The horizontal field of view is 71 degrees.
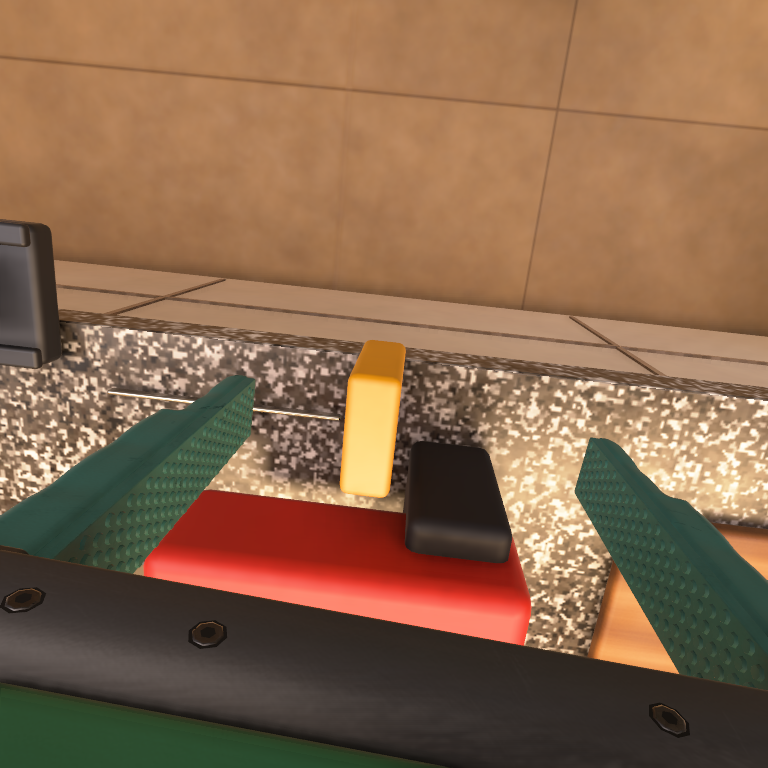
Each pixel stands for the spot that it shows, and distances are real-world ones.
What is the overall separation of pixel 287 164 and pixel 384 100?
25.4cm

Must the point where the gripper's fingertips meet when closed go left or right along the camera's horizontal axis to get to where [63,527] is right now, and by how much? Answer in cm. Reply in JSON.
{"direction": "left", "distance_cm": 7.3}

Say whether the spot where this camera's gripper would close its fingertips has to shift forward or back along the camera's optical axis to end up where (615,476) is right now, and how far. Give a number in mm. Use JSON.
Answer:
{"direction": "back", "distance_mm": 33}

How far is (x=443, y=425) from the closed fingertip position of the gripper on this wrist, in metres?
0.199

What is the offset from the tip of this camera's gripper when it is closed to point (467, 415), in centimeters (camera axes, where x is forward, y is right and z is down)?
(19.3, 5.0, 0.4)

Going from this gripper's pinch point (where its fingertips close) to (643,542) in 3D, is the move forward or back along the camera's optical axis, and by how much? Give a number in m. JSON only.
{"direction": "back", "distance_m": 0.059}

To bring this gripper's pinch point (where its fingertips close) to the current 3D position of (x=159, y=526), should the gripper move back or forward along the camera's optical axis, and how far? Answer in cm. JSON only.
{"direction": "back", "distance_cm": 7.2}

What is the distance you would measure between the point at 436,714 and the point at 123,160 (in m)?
1.422

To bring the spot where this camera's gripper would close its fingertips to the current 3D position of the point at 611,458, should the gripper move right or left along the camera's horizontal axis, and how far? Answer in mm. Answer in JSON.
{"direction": "right", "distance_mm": 66}

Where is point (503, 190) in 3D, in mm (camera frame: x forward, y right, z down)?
(1188, 267, -432)

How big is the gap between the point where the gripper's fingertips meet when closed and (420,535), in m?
0.109

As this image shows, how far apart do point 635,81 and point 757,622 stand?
50.85 inches

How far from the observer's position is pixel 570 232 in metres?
1.205

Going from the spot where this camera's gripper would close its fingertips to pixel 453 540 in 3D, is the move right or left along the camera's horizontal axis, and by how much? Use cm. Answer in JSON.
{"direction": "right", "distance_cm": 2.6}

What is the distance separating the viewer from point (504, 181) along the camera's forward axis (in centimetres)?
118.3

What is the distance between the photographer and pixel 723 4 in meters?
1.059

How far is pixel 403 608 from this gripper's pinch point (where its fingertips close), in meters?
0.117

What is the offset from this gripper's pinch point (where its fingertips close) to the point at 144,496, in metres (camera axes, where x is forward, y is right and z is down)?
(-0.084, -0.068, 0.006)

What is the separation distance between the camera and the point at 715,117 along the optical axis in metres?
1.118

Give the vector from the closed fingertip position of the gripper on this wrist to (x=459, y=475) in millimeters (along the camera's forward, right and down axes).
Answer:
(145, 37, 40)
